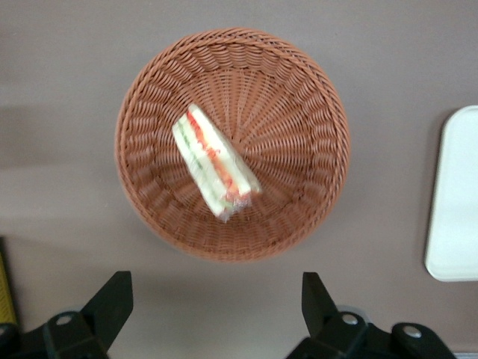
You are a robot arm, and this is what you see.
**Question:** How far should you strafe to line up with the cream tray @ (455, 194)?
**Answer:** right: 33.0cm

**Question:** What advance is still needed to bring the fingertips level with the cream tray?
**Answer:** 26.1cm

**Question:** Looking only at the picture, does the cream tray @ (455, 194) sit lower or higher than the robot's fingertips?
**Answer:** higher

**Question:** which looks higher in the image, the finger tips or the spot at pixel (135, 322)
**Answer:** the finger tips

